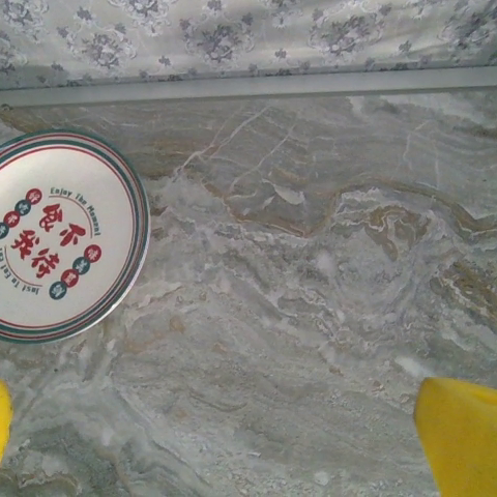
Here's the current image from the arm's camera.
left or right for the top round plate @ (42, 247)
Left.
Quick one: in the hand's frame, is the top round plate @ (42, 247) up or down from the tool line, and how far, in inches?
3.5 inches down.
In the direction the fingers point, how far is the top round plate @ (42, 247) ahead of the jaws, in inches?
About 10.5 inches.
